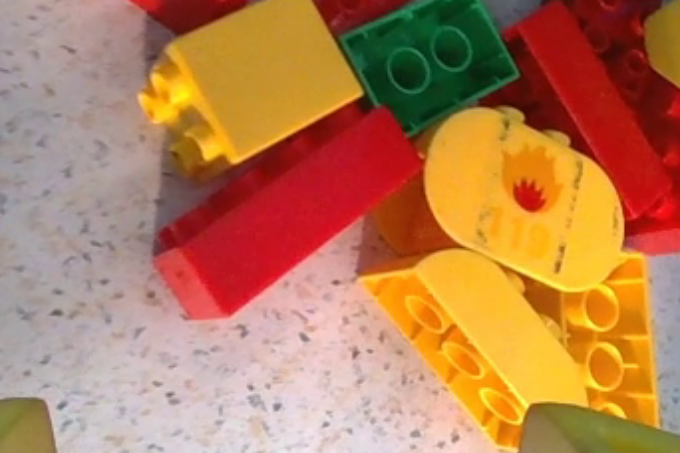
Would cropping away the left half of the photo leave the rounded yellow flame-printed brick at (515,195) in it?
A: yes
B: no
A
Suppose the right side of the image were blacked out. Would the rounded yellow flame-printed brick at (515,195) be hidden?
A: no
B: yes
B
